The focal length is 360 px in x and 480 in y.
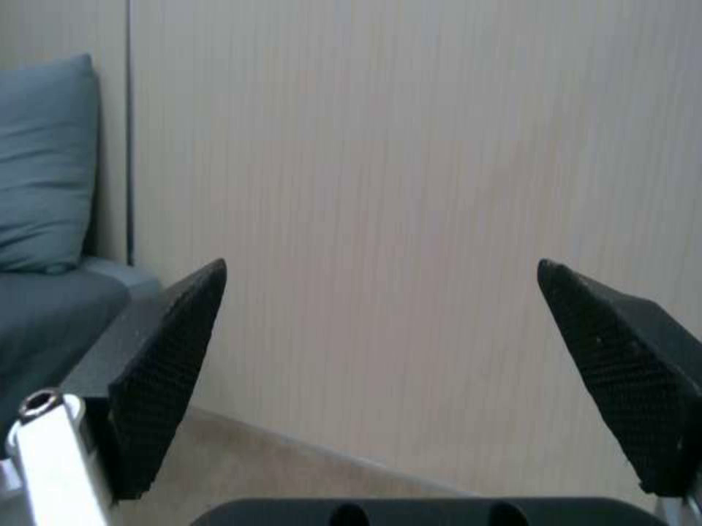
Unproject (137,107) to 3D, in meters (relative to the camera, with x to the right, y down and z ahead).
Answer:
(-0.530, -0.292, 0.892)

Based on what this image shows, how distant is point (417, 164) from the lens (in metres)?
0.739

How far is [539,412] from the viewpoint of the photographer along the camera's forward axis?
0.748m

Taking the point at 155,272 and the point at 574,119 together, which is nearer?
the point at 574,119

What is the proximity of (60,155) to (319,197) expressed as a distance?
623 mm

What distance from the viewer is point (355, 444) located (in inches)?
34.31

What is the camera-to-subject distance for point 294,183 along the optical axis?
81.4cm

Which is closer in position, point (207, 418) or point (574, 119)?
point (574, 119)

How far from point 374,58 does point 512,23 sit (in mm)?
262

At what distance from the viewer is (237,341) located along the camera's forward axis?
2.997 feet

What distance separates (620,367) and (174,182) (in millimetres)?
968

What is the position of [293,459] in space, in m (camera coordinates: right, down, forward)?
(-0.142, 0.366, 0.893)

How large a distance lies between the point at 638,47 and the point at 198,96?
88.4cm

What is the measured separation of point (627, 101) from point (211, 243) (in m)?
0.892

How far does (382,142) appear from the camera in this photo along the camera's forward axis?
29.57 inches

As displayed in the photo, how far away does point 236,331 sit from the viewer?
0.909 metres

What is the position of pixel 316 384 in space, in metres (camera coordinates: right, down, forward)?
(-0.082, 0.220, 0.873)

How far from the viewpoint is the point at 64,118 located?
862 mm

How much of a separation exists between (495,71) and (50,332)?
2.926ft

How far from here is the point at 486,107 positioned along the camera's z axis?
0.690 meters
